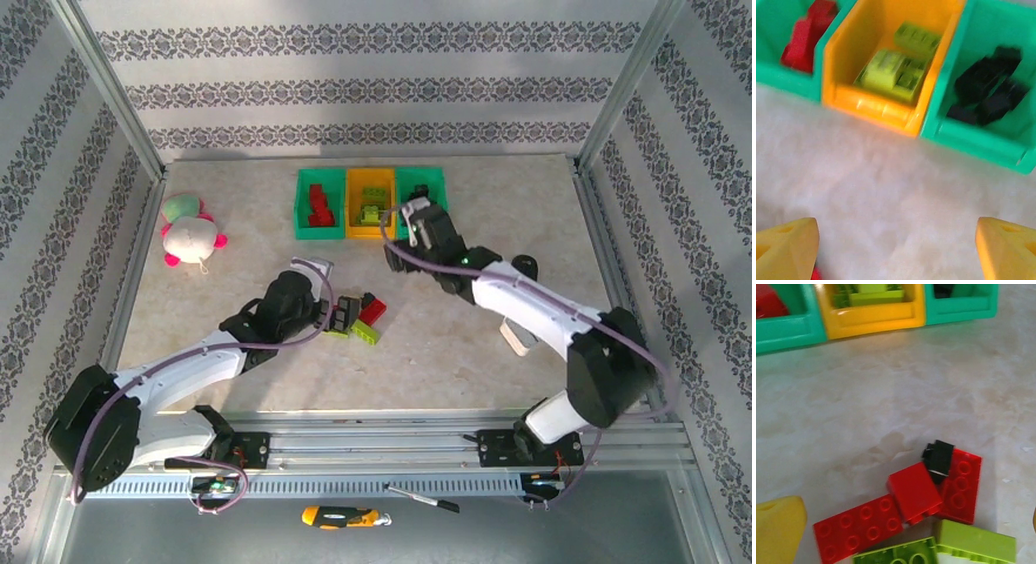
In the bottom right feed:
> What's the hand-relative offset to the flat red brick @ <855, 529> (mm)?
49 mm to the left, 75 mm down and 52 mm forward.
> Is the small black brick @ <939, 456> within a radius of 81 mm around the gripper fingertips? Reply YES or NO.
NO
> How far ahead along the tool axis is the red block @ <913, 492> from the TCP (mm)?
Something like 75 mm.
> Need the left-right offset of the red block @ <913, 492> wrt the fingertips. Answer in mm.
5 mm to the left to line up with the red block @ <913, 492>.
